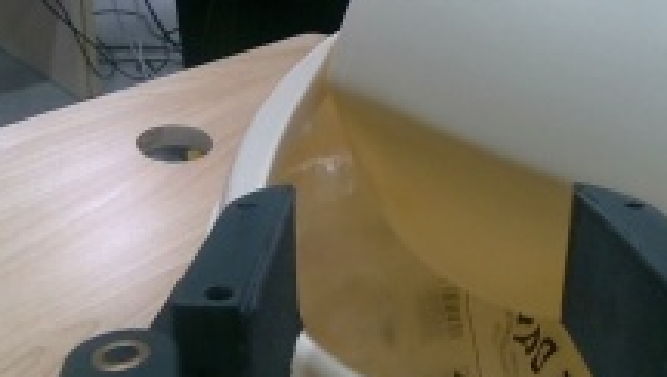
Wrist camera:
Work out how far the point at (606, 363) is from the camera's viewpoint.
roughly 8.6 centimeters
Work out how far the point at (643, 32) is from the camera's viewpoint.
roughly 11.5 centimeters
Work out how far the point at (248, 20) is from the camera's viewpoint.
roughly 142.9 centimeters
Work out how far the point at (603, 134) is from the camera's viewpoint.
roughly 11.8 centimeters
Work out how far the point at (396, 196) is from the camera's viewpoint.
roughly 16.1 centimeters
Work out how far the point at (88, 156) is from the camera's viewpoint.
roughly 42.3 centimeters
